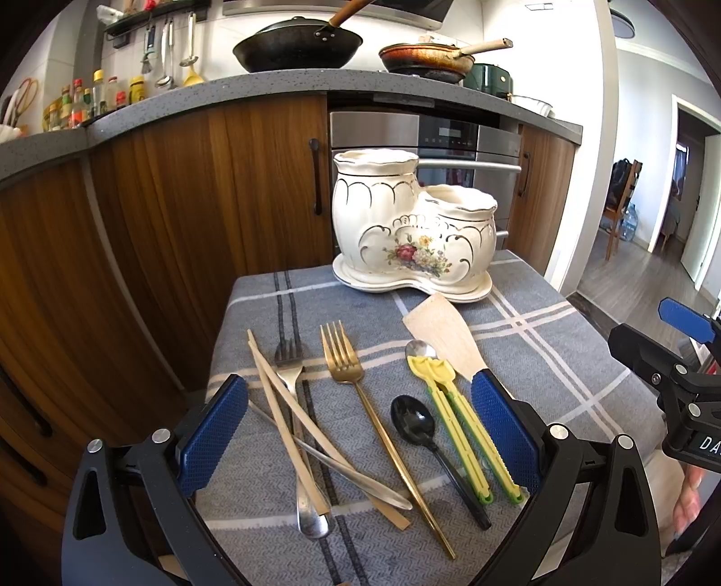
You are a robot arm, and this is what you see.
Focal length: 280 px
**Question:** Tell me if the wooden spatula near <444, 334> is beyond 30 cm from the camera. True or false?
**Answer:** False.

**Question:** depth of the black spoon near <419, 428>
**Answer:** 17.5 cm.

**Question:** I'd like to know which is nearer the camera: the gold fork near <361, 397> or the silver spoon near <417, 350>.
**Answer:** The gold fork.

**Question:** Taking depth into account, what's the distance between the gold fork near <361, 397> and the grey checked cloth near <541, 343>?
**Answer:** 19.8 cm.

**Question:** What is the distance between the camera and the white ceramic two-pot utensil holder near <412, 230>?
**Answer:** 25.5 cm.

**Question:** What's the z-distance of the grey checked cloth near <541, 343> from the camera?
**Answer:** 24.8 cm.

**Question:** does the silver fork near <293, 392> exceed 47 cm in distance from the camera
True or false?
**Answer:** False.

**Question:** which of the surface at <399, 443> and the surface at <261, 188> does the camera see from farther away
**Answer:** The surface at <261, 188>.

